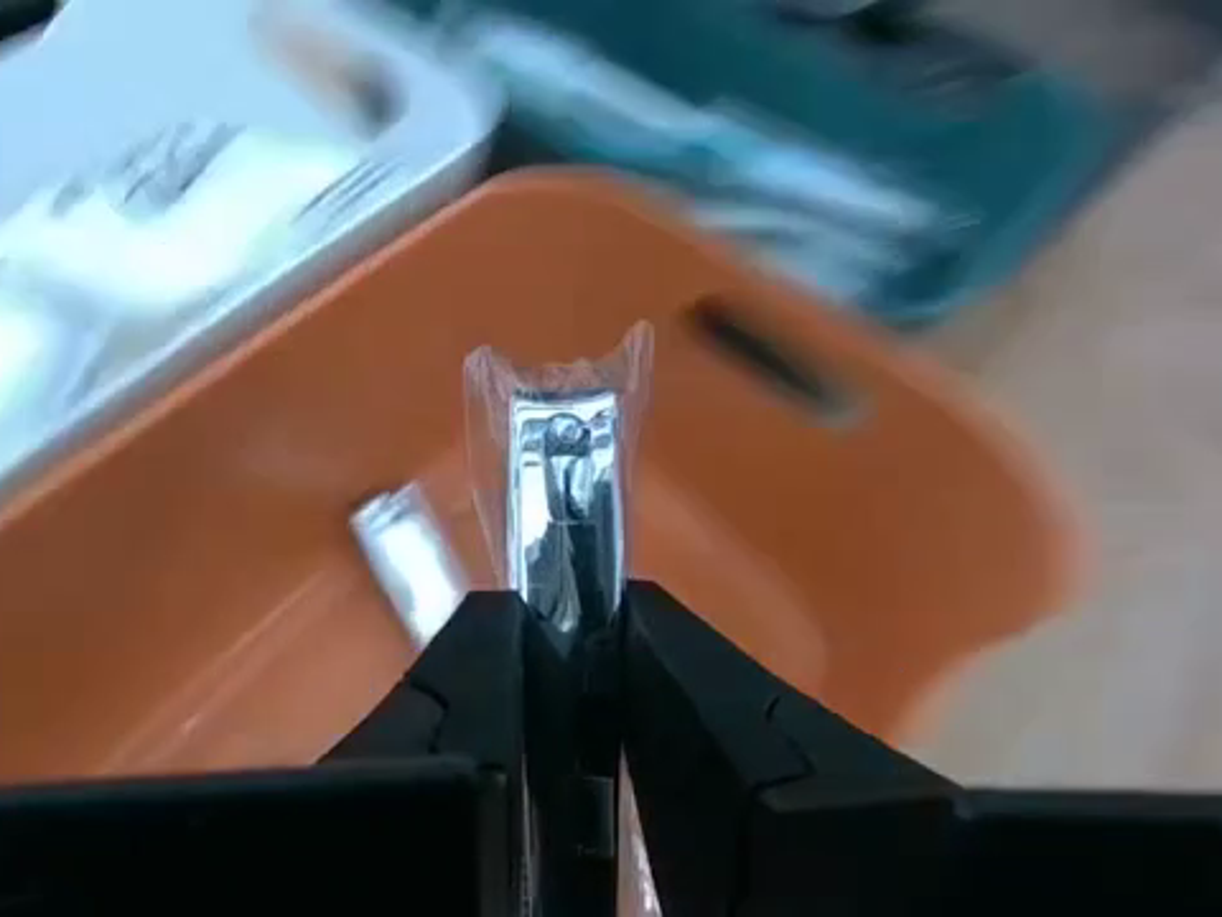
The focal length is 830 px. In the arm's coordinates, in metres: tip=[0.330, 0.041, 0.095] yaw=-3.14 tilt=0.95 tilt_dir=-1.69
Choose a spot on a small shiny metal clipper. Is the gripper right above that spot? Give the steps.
Small shiny metal clipper: pixel (556, 497)
Where the gripper would land: (574, 611)
Offset right in the image ≈ -0.006 m
Offset up in the image ≈ 0.006 m
Image right, in the arm's axes = (cos(yaw), sin(yaw)) = (cos(-3.14), sin(-3.14)) = (-1.000, -0.002)
Image up, in the arm's axes = (-sin(yaw), cos(yaw)) = (0.002, -1.000)
Move = offset right · image right + offset up · image up = -0.006 · (-1.000, -0.002) + 0.006 · (0.002, -1.000) = (0.006, -0.006) m
Goal = tip + move = (0.330, 0.041) + (0.006, -0.006) = (0.336, 0.035) m
Distance to move = √(0.006² + (-0.006)²) = 0.008 m
Lined up (within 0.02 m)? 0.008 < 0.02, so yes
